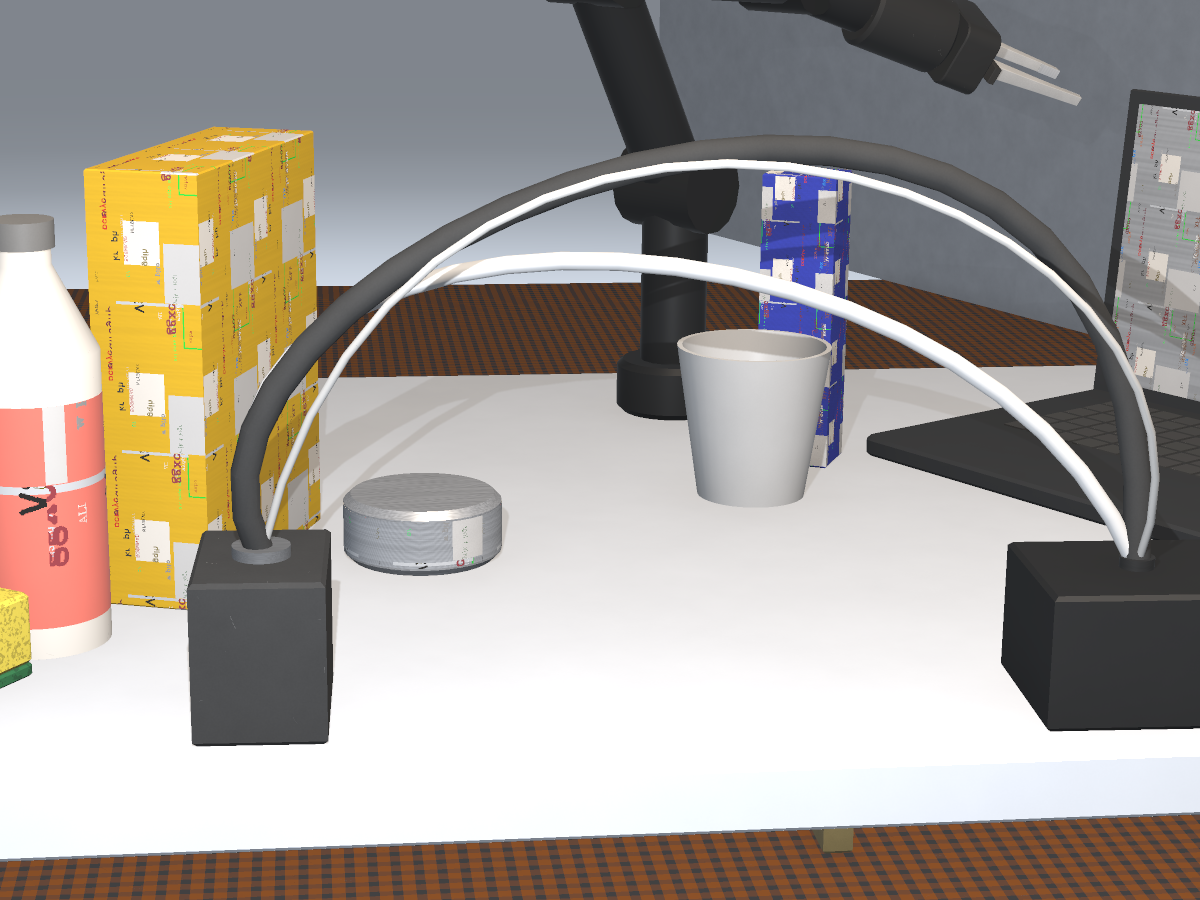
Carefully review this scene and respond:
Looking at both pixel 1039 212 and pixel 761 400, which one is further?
pixel 1039 212

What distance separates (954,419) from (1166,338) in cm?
16.0

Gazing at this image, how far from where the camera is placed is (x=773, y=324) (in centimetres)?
147.8

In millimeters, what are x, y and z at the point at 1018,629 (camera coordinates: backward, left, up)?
(-1111, -192, -82)

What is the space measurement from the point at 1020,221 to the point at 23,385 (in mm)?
454

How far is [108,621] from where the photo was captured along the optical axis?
1167 mm

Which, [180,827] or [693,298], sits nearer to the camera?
[180,827]

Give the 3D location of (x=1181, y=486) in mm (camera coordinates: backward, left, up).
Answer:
(-1413, -339, -21)

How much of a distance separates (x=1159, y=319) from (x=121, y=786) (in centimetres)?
86.3

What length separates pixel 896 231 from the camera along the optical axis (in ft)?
19.282

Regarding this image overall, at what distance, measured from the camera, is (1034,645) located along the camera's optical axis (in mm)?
1083

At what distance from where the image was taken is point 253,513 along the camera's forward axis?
1.042m

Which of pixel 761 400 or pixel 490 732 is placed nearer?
pixel 490 732

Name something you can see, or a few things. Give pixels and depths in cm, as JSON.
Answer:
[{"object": "box", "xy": [198, 339], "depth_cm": 117.4}, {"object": "cup", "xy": [752, 412], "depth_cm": 137.9}]

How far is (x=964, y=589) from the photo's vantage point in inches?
49.59

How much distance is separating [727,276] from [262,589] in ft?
0.791

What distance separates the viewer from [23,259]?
1112 mm

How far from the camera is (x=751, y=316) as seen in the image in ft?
18.021
